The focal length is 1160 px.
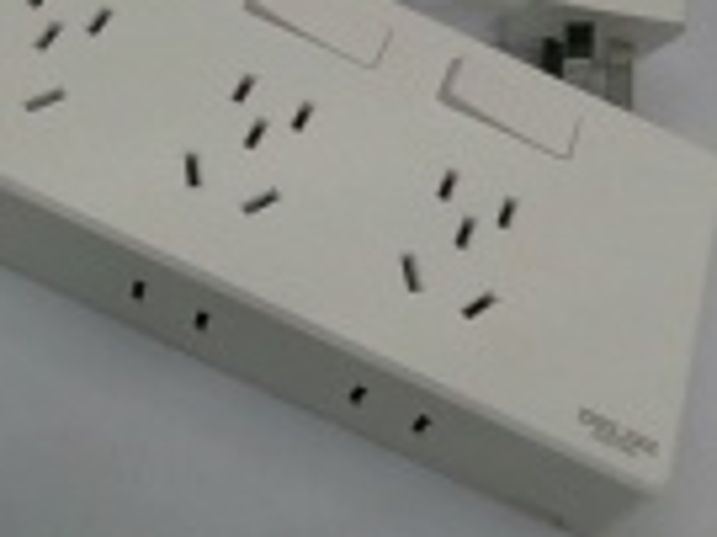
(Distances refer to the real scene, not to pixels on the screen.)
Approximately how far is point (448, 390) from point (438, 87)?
6.9 cm

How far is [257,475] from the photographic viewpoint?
20.7cm

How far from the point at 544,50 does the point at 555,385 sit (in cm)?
10.1

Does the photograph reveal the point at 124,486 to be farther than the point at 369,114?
No

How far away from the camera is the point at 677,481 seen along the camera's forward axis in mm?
231

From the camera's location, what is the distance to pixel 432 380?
201mm

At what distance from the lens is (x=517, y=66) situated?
248mm

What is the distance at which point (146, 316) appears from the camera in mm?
211

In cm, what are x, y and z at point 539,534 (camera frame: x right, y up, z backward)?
(3.3, -4.9, -21.7)

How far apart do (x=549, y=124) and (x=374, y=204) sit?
46 mm

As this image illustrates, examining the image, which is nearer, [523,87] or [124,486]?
[124,486]

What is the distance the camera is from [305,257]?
0.680 feet

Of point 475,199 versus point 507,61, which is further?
point 507,61

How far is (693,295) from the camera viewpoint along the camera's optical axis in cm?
22.8

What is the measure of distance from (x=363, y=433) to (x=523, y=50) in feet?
0.37

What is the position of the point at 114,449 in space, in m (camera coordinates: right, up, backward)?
(-0.043, -0.032, -0.202)

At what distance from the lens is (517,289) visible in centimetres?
21.6

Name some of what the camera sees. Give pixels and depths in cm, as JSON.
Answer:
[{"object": "plug", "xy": [608, 2], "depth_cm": 25.9}]
